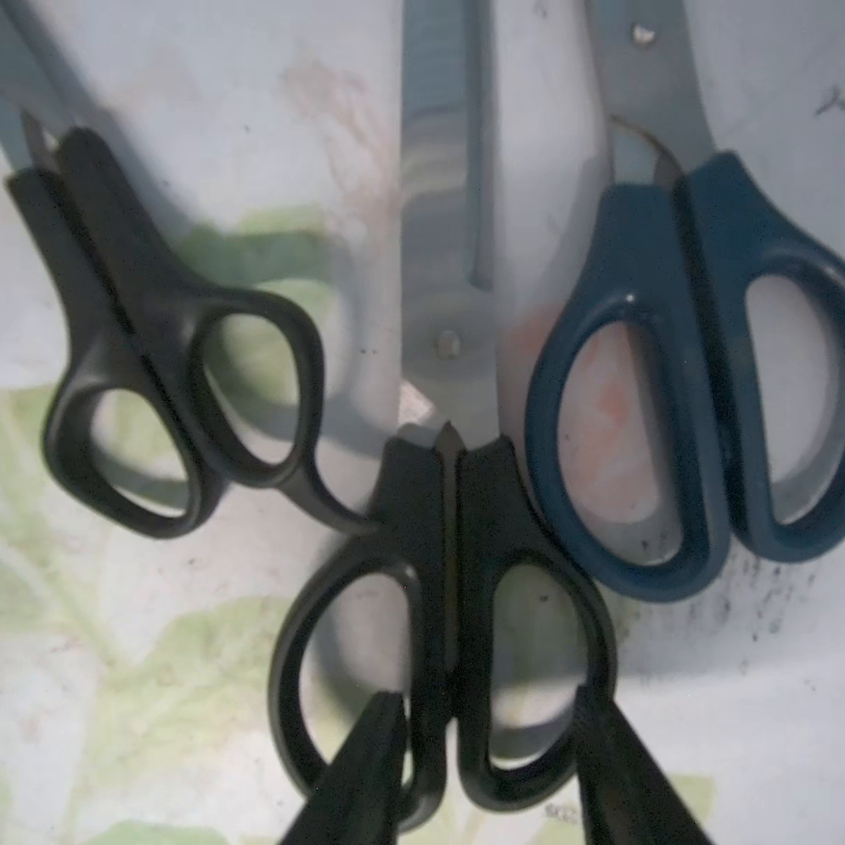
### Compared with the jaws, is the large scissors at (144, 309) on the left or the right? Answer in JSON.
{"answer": "left"}

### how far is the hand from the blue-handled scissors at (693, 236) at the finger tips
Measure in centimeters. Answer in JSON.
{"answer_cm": 9.1}

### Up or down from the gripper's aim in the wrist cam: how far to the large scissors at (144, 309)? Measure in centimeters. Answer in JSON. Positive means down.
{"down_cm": -7.0}

